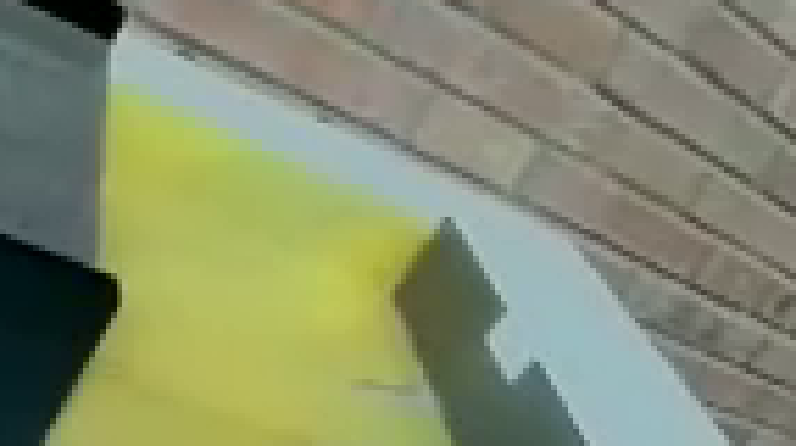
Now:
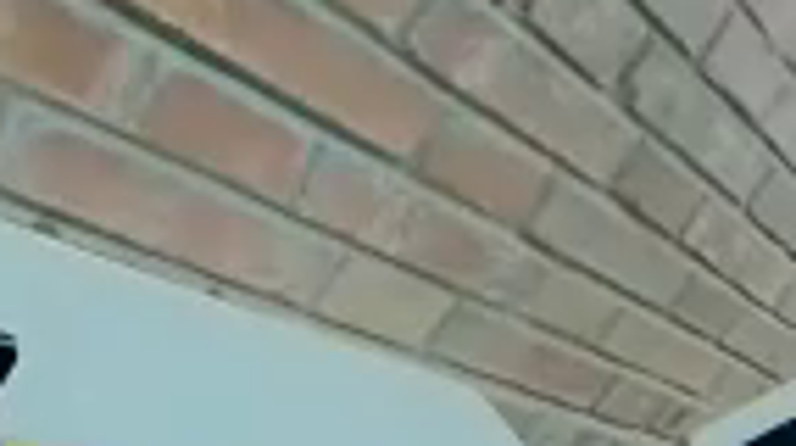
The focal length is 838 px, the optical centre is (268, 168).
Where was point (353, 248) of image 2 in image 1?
[438, 86]
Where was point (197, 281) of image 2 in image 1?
[307, 106]
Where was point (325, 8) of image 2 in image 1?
out of view
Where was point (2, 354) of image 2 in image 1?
[118, 14]
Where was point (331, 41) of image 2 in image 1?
out of view
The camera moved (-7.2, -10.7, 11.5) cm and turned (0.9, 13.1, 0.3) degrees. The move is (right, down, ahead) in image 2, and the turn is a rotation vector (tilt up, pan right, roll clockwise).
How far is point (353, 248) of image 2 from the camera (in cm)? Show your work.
Same point in image 1: (438, 86)
Lens distortion: small
With the camera's turn undone = (438, 86) rotated by (-0.9, -13.1, -0.3) degrees = (244, 100)
Disparity in y = 100 - 248 = -148 px
Pixels from centre = 100 - 168 = -68 px
Depth = (focal length * move down - pixels from centre * move ahead) / disparity = (838 * (-10.7) - (-68) * 11.5) / (-148) = (-8966.6 - (-782)) / (-148) = -8184.6 / (-148) = 55.3 cm
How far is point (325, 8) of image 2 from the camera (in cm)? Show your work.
Same point in image 1: out of view, so can't triangulate
Estimated depth: about 45.5 cm
